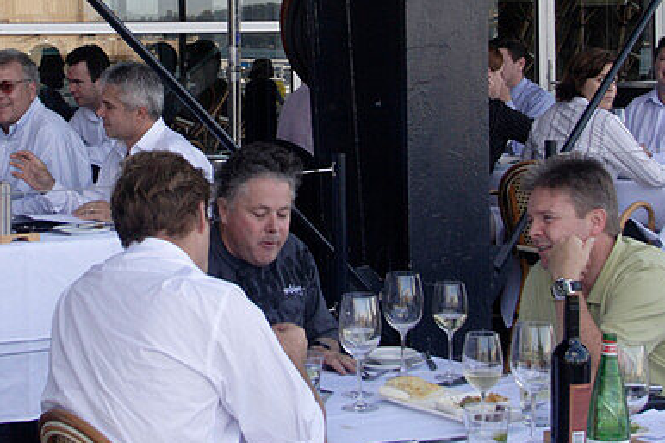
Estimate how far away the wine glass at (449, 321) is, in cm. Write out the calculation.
Edges: (449, 280), (449, 359)
Actual span ≈ 20.4 cm
Span in pixels = 359 - 280 = 79 px
Focal length ≈ 1580 px
Depth = focal length × actual span / span in pixels = 1580 × 20.4 / 79 = 408.0 cm
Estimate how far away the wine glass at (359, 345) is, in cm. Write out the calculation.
Edges: (359, 291), (359, 411)
Actual span ≈ 29.5 cm
Span in pixels = 411 - 291 = 120 px
Depth = focal length × actual span / span in pixels = 1580 × 29.5 / 120 = 388.4 cm
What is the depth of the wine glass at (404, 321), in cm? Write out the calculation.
Edges: (403, 270), (403, 374)
Actual span ≈ 27.0 cm
Span in pixels = 374 - 270 = 104 px
Depth = focal length × actual span / span in pixels = 1580 × 27.0 / 104 = 410.2 cm
